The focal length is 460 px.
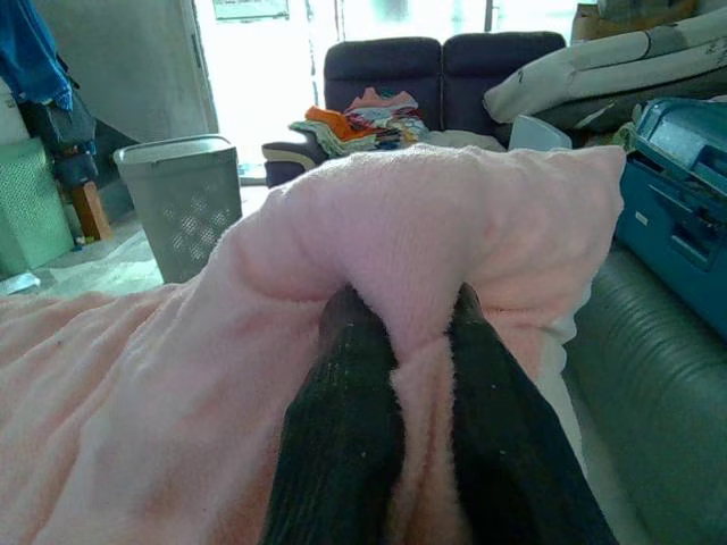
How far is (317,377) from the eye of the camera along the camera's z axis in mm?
63

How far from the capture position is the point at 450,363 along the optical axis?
6.4cm

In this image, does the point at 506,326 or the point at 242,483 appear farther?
the point at 506,326

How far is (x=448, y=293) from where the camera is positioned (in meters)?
0.073

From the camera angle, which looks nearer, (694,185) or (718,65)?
(694,185)

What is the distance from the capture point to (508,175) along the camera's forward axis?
0.116 metres

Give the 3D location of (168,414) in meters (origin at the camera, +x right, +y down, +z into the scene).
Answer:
(-0.037, 0.027, 0.089)

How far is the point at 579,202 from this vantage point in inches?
5.15

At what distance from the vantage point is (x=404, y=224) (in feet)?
0.249

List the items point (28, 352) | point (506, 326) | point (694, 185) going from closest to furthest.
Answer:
1. point (506, 326)
2. point (28, 352)
3. point (694, 185)

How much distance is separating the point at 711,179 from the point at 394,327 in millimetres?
874

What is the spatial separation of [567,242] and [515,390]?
76 millimetres

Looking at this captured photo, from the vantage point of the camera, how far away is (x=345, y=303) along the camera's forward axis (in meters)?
0.081

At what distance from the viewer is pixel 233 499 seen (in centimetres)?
7.8

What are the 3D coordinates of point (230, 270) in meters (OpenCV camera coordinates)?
(-0.030, -0.001, 0.105)

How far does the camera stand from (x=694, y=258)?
767 mm

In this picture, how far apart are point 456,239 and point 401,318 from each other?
0.019 m

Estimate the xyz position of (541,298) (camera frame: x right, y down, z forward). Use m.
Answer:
(0.048, 0.007, 0.123)

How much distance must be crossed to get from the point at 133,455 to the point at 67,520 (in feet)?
0.054

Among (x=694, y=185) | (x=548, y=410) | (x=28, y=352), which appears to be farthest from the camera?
(x=694, y=185)

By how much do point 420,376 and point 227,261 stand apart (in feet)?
0.199

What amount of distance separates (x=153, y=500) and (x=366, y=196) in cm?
6.4
